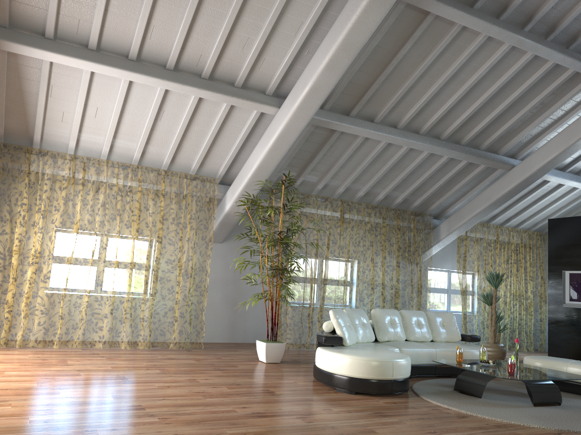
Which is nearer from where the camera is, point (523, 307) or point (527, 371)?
point (527, 371)

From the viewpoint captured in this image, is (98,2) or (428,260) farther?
(428,260)

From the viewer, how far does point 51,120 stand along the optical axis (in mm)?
6391

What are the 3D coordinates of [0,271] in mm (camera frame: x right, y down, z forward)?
(-7769, 1451, 13470)

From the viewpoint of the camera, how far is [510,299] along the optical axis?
1680 cm

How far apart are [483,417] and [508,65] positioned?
4.62 m

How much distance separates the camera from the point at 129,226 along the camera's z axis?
1350 cm

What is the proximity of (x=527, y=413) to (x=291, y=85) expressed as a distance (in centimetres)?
451

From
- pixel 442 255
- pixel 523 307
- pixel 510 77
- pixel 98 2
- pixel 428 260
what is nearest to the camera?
pixel 98 2

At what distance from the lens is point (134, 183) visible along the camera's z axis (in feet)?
44.3

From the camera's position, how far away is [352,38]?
5.24 meters

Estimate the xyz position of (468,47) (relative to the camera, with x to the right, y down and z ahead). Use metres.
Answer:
(2.24, -2.14, 6.33)

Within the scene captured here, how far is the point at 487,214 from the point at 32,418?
7.84 meters

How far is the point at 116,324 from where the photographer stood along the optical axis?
42.3 feet

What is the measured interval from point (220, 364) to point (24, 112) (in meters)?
3.94

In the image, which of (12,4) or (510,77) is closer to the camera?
(12,4)

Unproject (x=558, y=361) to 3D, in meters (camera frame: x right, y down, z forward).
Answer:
(3.16, 1.70, 5.94)

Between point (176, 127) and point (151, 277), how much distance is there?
6985 mm

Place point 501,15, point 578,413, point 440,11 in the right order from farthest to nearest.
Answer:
point 501,15 → point 440,11 → point 578,413

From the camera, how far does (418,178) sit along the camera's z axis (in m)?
8.77

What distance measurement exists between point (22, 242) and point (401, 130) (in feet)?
35.8

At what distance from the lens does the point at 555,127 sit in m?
7.98

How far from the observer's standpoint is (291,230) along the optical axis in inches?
263
